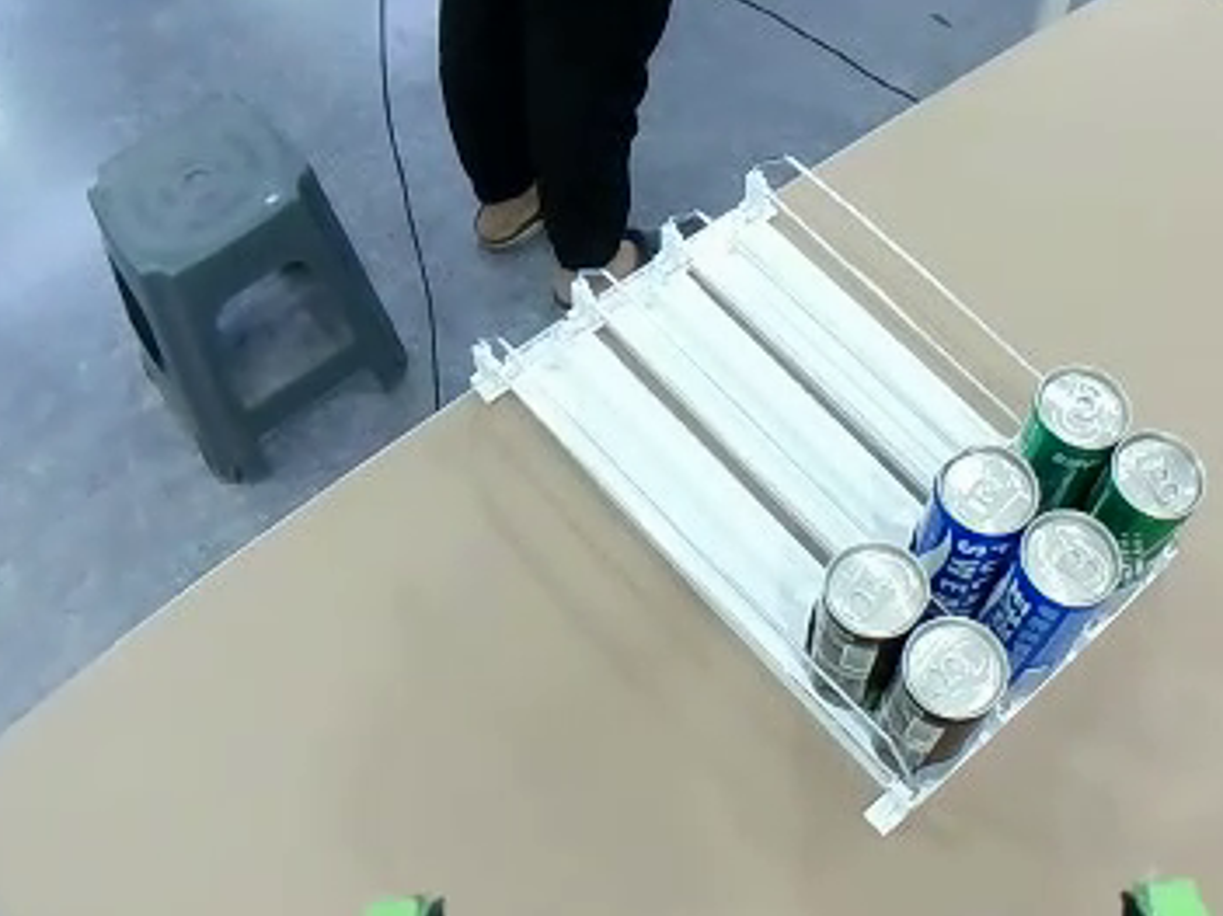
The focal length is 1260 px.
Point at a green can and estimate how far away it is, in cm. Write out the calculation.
Position in the image: (1081, 416)
Endpoints: (1025, 424), (1110, 455)
Apparent span = √((1110 - 1025)² + (455 - 424)²) = 90 px
Real span ≈ 4.7 cm
Depth = focal length · real span / apparent span = 1260 · 4.7 / 90 = 65.8 cm
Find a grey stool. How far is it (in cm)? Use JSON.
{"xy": [207, 207], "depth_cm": 140.6}
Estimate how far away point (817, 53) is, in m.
2.22
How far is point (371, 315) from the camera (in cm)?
167.2
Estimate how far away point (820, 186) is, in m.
0.87
